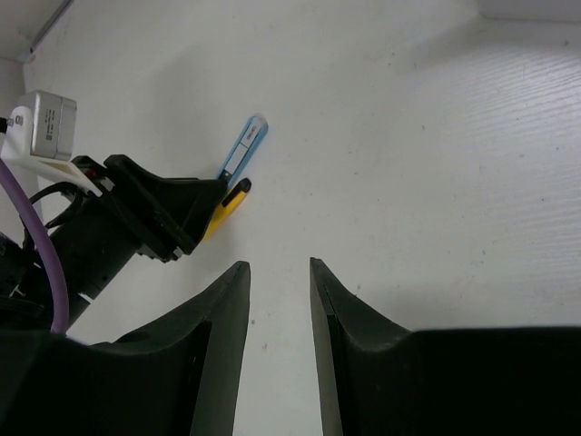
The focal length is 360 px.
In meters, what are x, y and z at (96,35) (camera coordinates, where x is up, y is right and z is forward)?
(0.266, -0.282, 0.511)

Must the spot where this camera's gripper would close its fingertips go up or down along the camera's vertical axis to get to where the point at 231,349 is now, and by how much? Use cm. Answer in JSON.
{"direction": "down", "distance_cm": 1.8}

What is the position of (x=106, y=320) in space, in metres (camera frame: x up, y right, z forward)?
(-0.156, -0.291, 0.557)

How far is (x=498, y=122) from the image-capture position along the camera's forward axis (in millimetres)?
222

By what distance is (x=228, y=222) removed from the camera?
14.77 inches

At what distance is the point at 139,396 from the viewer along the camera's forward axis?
5.1 centimetres

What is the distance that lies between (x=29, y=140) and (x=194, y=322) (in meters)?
0.215

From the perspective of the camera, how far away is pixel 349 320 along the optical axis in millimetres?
83

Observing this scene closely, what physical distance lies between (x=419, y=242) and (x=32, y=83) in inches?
30.18

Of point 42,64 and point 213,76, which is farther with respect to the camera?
point 42,64

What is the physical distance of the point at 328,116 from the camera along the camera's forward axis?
29.4 centimetres

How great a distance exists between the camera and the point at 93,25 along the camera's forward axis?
516mm

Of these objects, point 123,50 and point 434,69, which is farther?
point 123,50

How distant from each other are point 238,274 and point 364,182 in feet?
0.595

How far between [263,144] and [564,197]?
0.234 metres

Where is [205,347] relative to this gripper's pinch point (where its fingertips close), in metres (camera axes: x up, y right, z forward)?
(-0.007, -0.013, -0.075)

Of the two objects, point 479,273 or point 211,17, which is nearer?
point 479,273

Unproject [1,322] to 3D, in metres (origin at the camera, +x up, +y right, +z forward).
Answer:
(-0.064, -0.184, 0.224)

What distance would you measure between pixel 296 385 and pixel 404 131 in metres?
0.245

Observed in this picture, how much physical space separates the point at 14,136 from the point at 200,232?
15.1 centimetres

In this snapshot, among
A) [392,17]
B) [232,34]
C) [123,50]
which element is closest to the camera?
[392,17]

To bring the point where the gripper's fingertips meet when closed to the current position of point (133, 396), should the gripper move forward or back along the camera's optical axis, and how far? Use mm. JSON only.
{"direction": "back", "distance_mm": 100}

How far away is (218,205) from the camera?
0.372 meters

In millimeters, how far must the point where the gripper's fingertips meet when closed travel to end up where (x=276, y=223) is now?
188

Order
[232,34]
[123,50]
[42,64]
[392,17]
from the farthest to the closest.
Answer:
[42,64], [123,50], [232,34], [392,17]

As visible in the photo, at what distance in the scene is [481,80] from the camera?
8.89 inches

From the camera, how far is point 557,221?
208 mm
